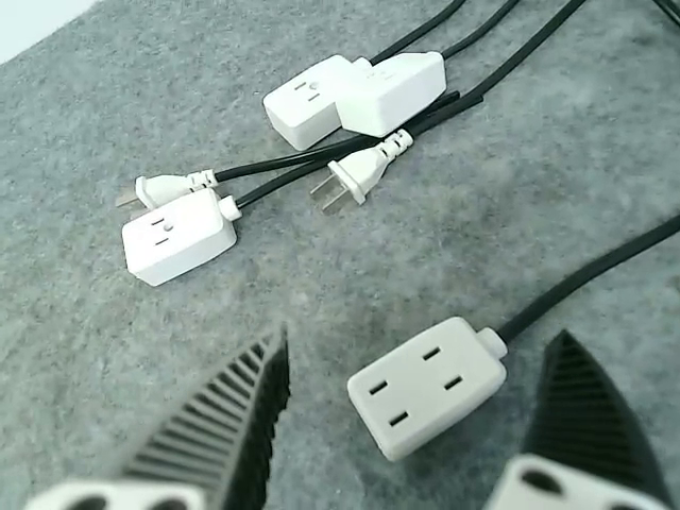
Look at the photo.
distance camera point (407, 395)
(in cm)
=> Roughly 15.5 cm
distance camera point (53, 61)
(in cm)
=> Roughly 34.2 cm
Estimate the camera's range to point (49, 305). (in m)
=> Roughly 0.242 m
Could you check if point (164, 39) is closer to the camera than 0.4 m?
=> Yes
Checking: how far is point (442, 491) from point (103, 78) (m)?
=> Roughly 0.313 m
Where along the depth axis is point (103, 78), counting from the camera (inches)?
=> Roughly 12.4 in
